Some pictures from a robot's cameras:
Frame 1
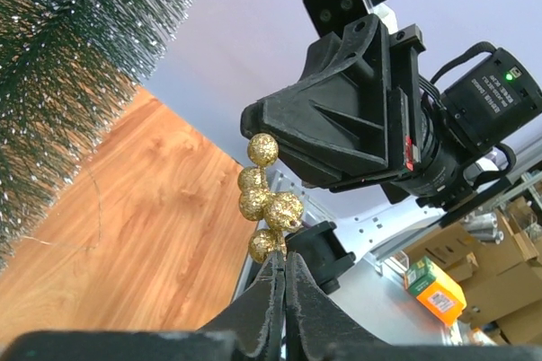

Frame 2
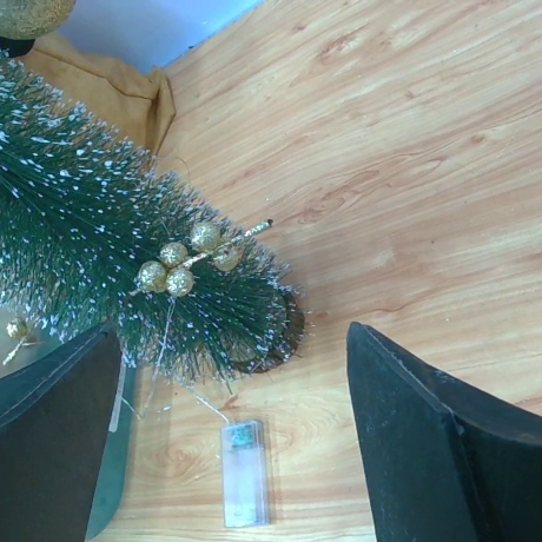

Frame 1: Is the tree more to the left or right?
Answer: left
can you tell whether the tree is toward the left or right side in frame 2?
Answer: left
